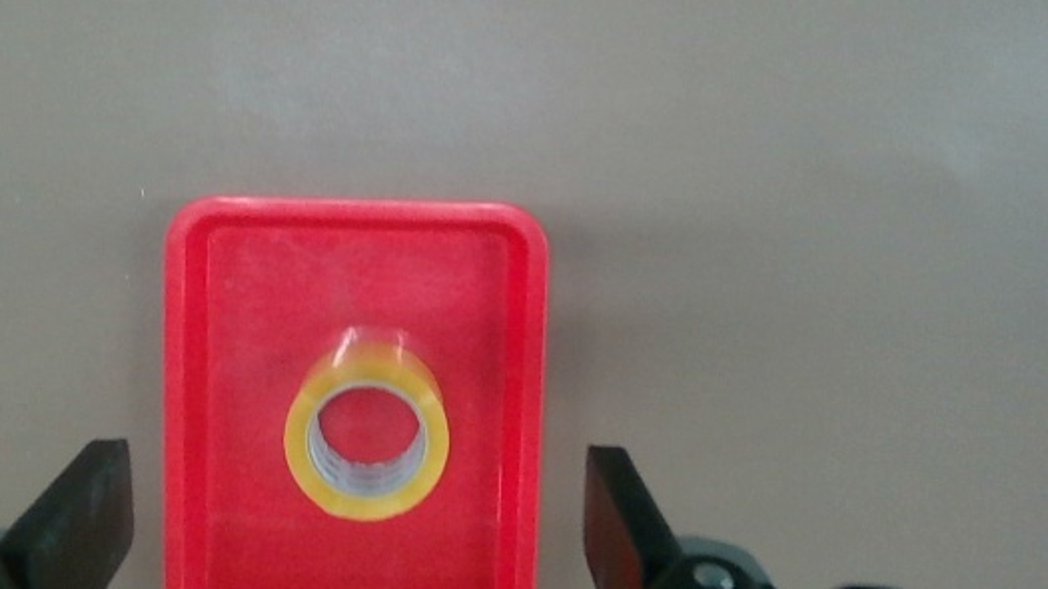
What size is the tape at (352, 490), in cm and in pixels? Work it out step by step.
Actual span ≈ 11.9 cm
Edge pixels: (366, 342), (366, 520)
Span in the image = 520 − 342 = 178 px
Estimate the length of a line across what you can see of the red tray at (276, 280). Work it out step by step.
Actual span ≈ 26.1 cm
Edge pixels: (166, 424), (537, 433)
Span in the image = √((537 − 166)² + (433 − 424)²) = 371 px
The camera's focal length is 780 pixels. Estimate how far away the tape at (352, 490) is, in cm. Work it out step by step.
Depth = focal length × actual span ÷ span in the image = 780 × 11.9 ÷ 178 = 52.1 cm
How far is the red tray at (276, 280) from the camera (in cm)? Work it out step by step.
Depth = focal length × actual span ÷ span in the image = 780 × 26.1 ÷ 371 = 54.9 cm
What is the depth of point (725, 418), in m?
0.577
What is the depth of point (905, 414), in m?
0.580
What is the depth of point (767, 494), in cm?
58.1
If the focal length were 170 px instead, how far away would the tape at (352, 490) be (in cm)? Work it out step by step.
Depth = focal length × actual span ÷ span in the image = 170 × 11.9 ÷ 178 = 11.4 cm
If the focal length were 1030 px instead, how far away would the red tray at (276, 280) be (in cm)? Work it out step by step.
Depth = focal length × actual span ÷ span in the image = 1030 × 26.1 ÷ 371 = 72.5 cm
